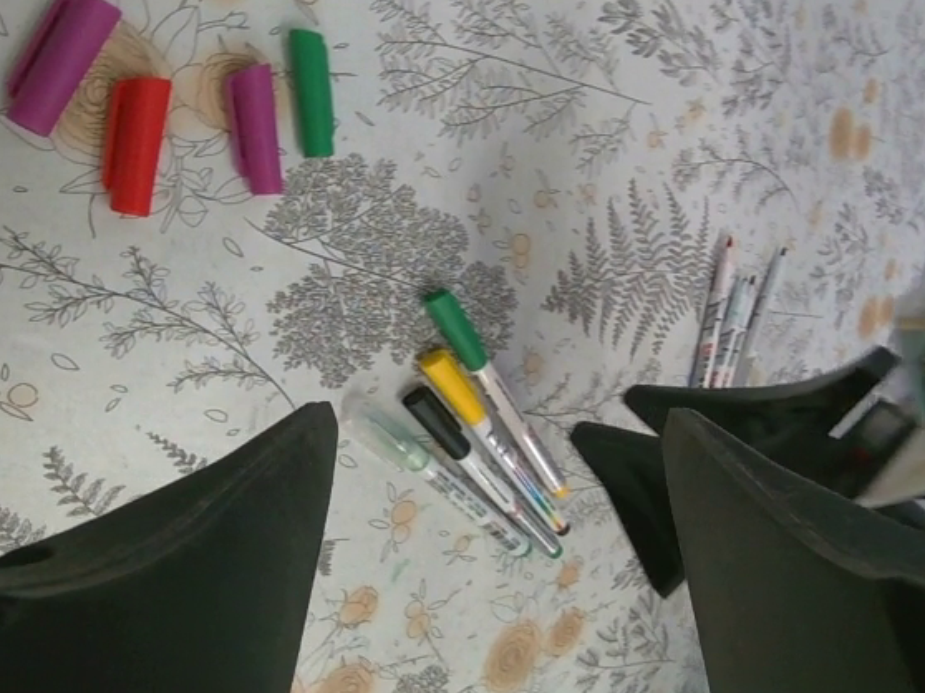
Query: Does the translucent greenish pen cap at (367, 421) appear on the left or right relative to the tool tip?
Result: Left
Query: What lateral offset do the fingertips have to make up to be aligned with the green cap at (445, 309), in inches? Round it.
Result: 1 in to the left
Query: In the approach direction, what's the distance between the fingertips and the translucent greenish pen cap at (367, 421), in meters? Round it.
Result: 0.07 m
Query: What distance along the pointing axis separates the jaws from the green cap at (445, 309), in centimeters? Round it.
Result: 12 cm
